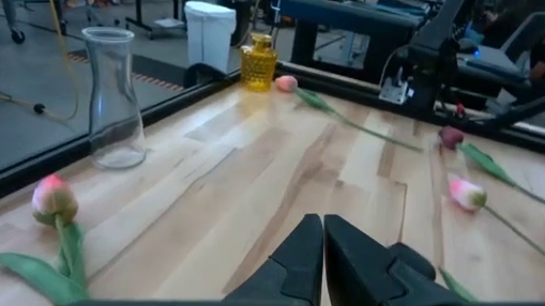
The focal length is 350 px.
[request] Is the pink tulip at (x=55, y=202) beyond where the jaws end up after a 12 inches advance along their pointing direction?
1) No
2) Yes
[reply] 1)
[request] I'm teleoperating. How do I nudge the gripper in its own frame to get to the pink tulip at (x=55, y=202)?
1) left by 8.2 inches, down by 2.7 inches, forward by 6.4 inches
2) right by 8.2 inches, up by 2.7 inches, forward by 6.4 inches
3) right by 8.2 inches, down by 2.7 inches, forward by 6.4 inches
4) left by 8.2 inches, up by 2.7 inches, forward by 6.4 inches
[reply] 1)
